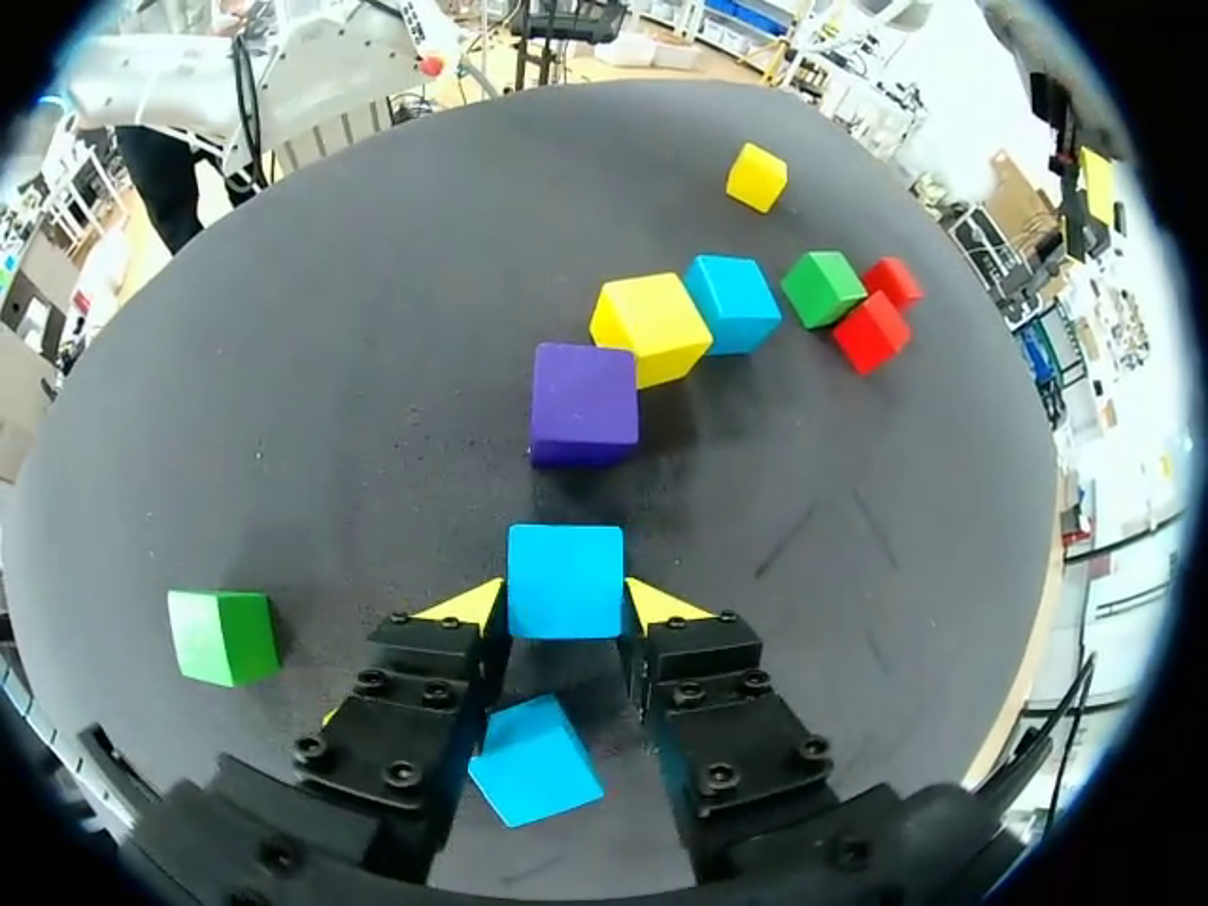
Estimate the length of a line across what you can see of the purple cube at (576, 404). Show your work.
Real size ≈ 3.0 cm
Edge pixels: (531, 404), (638, 404)
Size in the image = 638 − 531 = 107 px
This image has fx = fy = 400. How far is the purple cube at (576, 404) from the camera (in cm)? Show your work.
Distance = focal length × real size ÷ size in the image = 400 × 3.0 ÷ 107 = 11.2 cm
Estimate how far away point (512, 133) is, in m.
0.194
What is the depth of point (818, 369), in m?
0.169
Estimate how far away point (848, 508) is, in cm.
14.9
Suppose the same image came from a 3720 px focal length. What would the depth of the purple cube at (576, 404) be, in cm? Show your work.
Distance = focal length × real size ÷ size in the image = 3720 × 3.0 ÷ 107 = 104.3 cm
